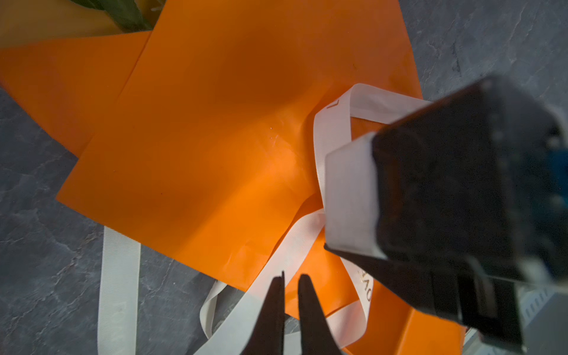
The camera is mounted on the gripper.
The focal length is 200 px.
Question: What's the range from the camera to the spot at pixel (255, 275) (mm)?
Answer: 157 mm

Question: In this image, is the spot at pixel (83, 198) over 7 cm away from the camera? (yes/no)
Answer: yes

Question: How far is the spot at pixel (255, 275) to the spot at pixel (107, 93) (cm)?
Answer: 15 cm

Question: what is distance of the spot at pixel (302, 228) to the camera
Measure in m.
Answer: 0.16 m

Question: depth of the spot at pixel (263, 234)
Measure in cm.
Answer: 16 cm

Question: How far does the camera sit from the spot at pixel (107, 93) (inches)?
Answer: 4 in

